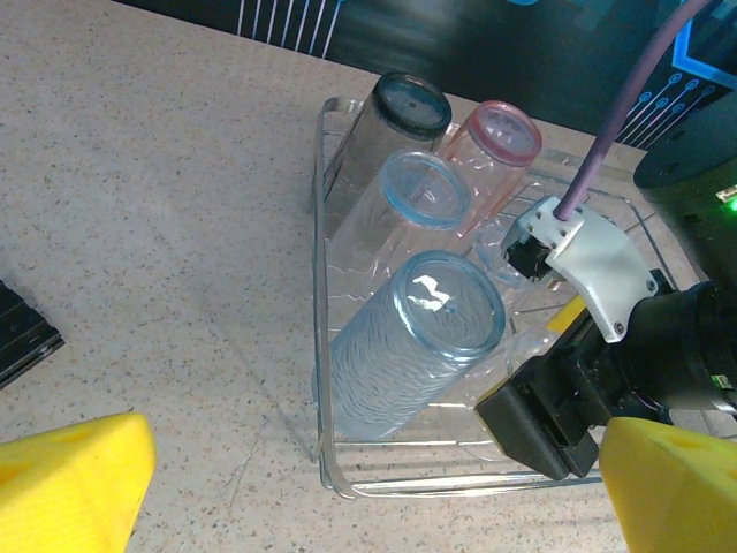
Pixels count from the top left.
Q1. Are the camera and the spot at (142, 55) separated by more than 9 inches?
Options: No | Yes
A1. Yes

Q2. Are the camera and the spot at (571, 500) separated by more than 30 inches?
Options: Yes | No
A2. No

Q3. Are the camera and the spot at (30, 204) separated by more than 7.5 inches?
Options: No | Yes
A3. Yes

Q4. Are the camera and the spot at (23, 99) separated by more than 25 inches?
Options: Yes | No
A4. No

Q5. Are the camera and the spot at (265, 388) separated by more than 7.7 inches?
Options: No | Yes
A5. Yes

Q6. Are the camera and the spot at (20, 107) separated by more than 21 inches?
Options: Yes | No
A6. No

